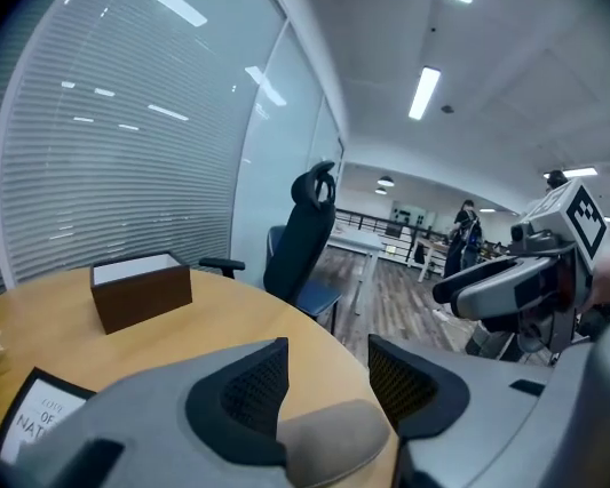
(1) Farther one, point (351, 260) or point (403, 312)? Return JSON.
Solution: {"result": "point (351, 260)"}
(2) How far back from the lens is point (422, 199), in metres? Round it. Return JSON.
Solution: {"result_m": 3.8}
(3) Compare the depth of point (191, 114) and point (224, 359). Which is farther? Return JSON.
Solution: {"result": "point (191, 114)"}
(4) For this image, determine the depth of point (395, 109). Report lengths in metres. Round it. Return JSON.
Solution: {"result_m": 2.5}
